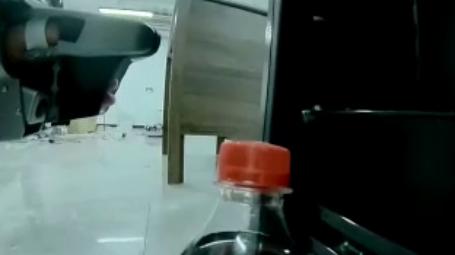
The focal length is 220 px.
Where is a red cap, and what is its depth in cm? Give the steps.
Pixel: (245, 162)
Opposite edges: (253, 142), (253, 185)
Size in pixels = 185 - 142 = 43 px
Physical size ≈ 1.9 cm
Distance = focal length × physical size / size in pixels = 220 × 1.9 / 43 = 9.7 cm
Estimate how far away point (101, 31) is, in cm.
14.7
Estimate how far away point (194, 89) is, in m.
0.860
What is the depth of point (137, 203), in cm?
63.6
